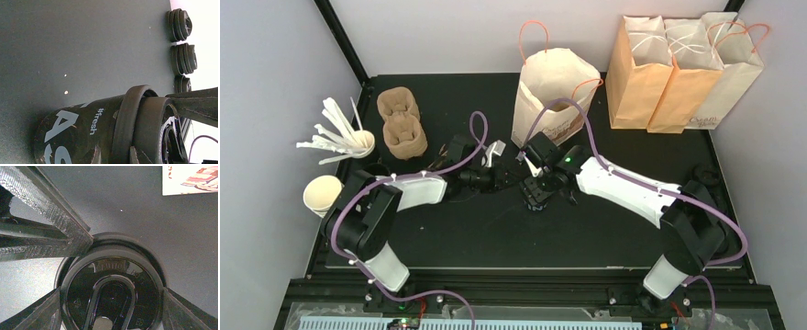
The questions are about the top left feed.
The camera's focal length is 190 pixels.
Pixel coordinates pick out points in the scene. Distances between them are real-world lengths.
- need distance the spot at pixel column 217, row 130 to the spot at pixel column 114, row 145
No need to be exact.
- 28 inches
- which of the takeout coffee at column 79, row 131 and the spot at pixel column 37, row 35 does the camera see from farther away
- The spot at pixel column 37, row 35
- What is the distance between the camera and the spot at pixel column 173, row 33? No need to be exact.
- 21 inches
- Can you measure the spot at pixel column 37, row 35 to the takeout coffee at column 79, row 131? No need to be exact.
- 4 inches
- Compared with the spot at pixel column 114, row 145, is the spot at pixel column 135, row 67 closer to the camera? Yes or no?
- No
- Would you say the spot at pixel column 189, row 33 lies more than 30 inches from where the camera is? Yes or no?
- No
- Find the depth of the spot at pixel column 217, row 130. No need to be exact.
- 26 inches
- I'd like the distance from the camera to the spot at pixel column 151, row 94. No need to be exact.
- 5 inches
